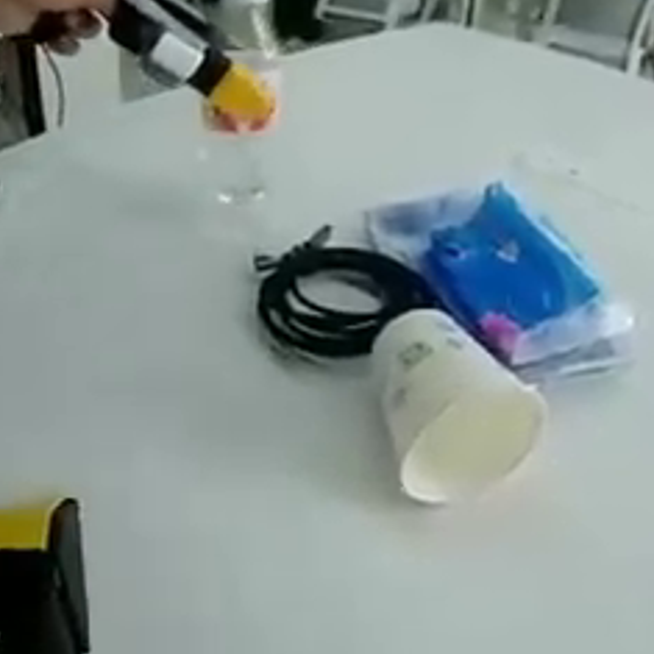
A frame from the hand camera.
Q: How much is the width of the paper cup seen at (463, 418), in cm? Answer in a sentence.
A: For the paper cup seen at (463, 418), the width is 6.5 cm.
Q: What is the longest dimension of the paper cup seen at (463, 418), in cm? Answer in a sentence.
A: The span of the paper cup seen at (463, 418) along its longest direction is 9.2 cm.
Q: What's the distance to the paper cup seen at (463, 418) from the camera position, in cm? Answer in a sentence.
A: The scene depth at the paper cup seen at (463, 418) is 24.9 cm.
